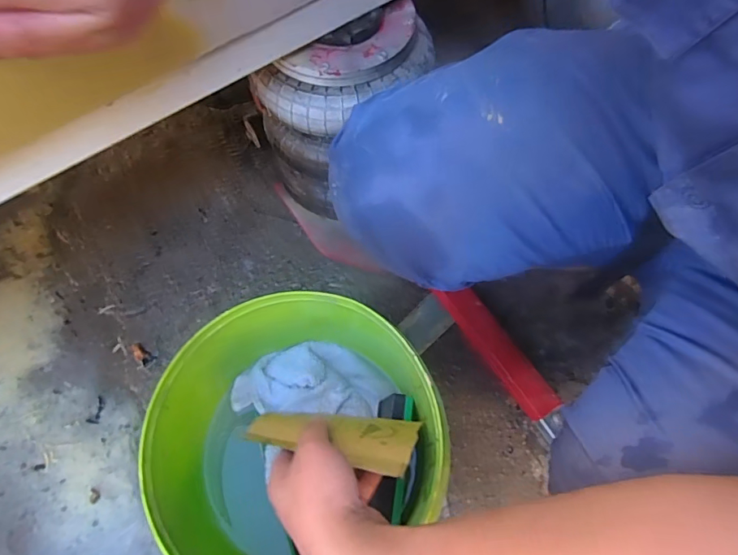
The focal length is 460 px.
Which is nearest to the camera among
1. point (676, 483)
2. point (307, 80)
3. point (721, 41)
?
point (721, 41)

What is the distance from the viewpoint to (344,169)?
38.1 cm

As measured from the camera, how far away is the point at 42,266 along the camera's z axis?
755mm

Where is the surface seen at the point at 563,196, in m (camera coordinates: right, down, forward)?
(0.157, -0.065, 0.367)

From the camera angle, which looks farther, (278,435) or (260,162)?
(260,162)

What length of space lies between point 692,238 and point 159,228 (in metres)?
0.73

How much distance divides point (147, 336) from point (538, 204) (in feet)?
1.95

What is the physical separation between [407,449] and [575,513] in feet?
0.50

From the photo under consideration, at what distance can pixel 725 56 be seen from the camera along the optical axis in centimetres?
21.2

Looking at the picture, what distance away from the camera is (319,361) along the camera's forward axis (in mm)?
523

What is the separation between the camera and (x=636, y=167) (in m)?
0.37

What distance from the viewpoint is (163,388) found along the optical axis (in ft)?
1.33

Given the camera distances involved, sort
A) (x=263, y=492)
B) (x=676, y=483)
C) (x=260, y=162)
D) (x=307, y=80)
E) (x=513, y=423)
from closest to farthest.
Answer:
(x=676, y=483) → (x=307, y=80) → (x=513, y=423) → (x=263, y=492) → (x=260, y=162)

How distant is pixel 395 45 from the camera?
54.0cm

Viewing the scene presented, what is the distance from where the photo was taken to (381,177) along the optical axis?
0.35 meters

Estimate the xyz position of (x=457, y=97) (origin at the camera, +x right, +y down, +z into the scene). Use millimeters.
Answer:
(70, -142, 362)

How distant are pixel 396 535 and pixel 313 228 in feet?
1.76

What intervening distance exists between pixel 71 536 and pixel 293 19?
2.206ft

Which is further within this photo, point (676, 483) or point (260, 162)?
point (260, 162)

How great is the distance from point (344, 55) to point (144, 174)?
0.44 metres

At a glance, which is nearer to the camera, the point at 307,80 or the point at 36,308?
the point at 307,80

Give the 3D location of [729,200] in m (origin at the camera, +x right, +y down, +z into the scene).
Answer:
(0.199, -0.042, 0.248)

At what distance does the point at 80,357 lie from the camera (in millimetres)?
696
